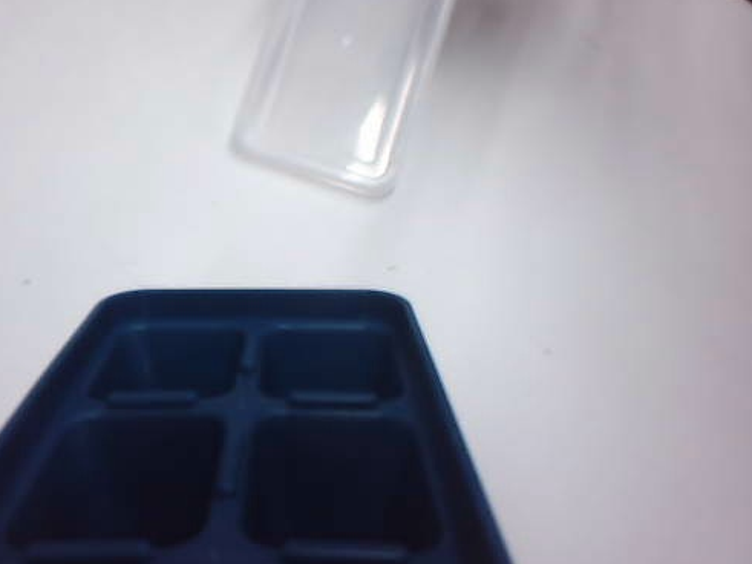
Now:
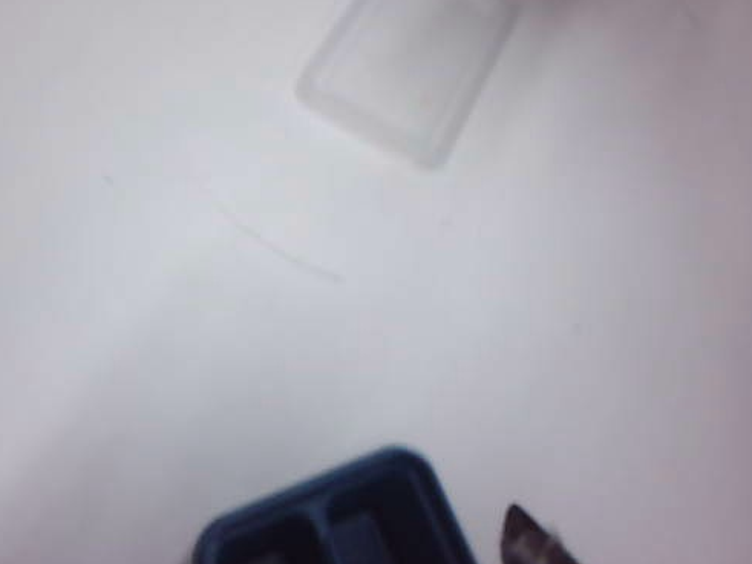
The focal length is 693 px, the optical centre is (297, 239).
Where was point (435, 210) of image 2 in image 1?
[386, 252]
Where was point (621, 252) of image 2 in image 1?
[579, 273]
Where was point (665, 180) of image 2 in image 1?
[609, 199]
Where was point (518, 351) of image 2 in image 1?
[493, 385]
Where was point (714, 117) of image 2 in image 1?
[645, 136]
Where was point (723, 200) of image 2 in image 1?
[669, 212]
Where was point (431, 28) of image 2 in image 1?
[357, 80]
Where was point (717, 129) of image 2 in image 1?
[650, 147]
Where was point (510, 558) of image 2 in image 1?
on the gripper
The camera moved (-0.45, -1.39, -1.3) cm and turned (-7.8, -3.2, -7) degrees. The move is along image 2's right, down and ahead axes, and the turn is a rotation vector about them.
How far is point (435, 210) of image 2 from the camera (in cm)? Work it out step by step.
Same point in image 1: (386, 252)
Lens distortion: small
Corrected for the turn = (386, 252) rotated by (7.8, 3.2, 7) degrees = (430, 171)
Parallax in y = 171 - 210 = -39 px
Pixels from centre = 171 - 239 = -68 px
Depth = (focal length * move down - pixels from centre * move ahead) / parallax = (693 * (-1.39) - (-68) * (-1.3)) / (-39) = (-963.27 - 88.4) / (-39) = -1051.67 / (-39) = 27.0 cm
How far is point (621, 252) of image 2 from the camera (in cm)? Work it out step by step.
Same point in image 1: (579, 273)
Lens distortion: small
Corrected for the turn = (579, 273) rotated by (7.8, 3.2, 7) degrees = (624, 216)
Parallax in y = 216 - 252 = -36 px
Pixels from centre = 216 - 239 = -23 px
Depth = (focal length * move down - pixels from centre * move ahead) / parallax = (693 * (-1.39) - (-23) * (-1.3)) / (-36) = (-963.27 - 29.9) / (-36) = -993.17 / (-36) = 27.6 cm
